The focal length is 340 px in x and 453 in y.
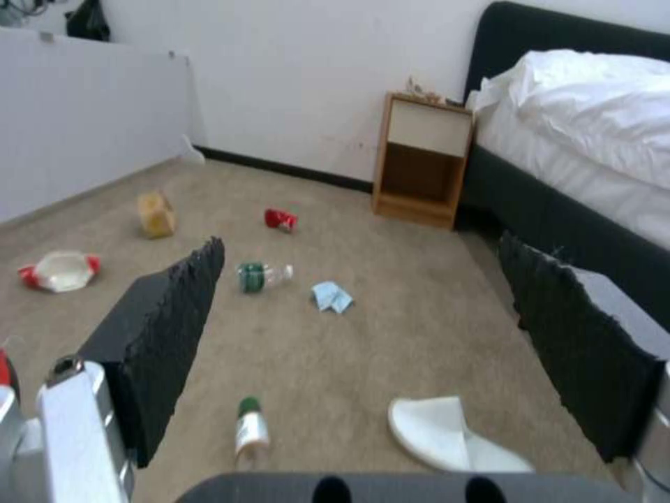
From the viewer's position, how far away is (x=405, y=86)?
70.77 inches

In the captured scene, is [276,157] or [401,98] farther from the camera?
[276,157]

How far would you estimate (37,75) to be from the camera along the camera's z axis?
101.5cm

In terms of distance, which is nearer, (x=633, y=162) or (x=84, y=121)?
(x=633, y=162)

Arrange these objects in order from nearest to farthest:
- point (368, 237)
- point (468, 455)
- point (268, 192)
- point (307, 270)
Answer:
point (468, 455), point (307, 270), point (368, 237), point (268, 192)

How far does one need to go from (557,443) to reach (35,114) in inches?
60.99

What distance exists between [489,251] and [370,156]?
743mm

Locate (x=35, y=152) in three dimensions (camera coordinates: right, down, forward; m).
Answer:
(-0.935, -0.229, 1.032)

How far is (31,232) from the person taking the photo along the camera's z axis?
3.292 feet

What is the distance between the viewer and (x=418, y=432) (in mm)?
622

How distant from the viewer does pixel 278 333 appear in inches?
32.79

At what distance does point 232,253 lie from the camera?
3.675 feet

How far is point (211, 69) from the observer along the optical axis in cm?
183.3

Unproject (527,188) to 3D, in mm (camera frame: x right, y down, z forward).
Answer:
(617, -152, 1092)

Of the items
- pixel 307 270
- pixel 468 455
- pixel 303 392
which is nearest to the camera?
pixel 468 455

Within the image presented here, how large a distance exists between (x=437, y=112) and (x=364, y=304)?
0.886 meters

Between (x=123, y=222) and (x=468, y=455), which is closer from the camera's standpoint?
(x=468, y=455)

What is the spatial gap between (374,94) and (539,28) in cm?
82.4

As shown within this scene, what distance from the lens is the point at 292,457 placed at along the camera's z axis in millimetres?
577

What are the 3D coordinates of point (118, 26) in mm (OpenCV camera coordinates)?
(-1183, -910, 1804)

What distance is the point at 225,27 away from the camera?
5.832ft

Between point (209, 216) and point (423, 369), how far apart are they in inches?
36.59

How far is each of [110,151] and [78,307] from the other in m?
0.749
